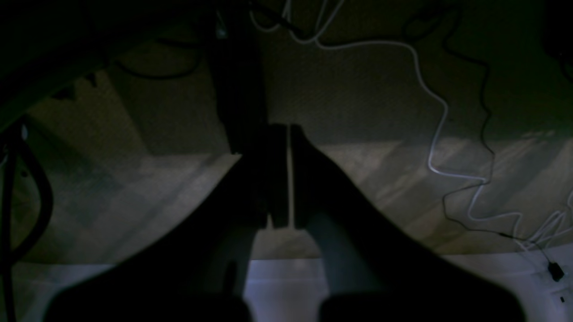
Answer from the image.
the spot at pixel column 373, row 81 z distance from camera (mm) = 608
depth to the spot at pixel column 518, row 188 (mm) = 876
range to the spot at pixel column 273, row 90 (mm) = 610
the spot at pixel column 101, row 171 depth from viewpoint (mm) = 763
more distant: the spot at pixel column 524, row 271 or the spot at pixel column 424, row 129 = spot at pixel column 524, row 271
